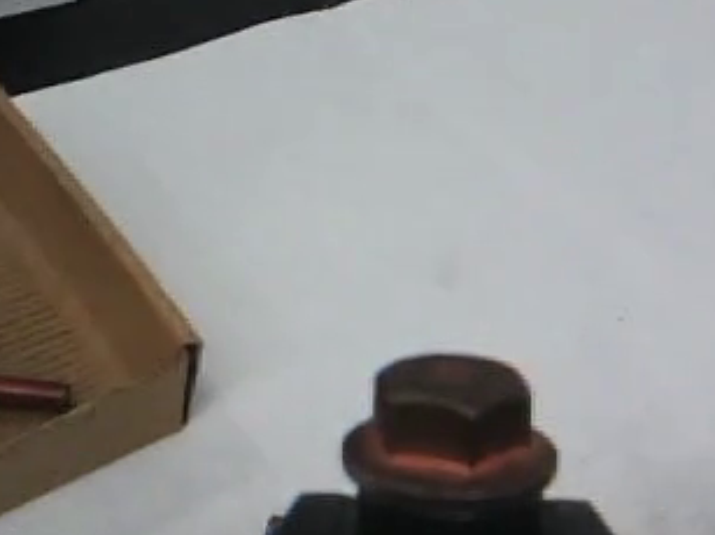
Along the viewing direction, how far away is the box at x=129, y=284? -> 35.5 centimeters
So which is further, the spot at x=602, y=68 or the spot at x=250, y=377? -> The spot at x=602, y=68
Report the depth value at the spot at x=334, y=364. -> 39.3 centimeters
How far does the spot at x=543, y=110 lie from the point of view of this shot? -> 51.1 centimeters
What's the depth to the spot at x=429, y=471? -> 10.4 centimeters
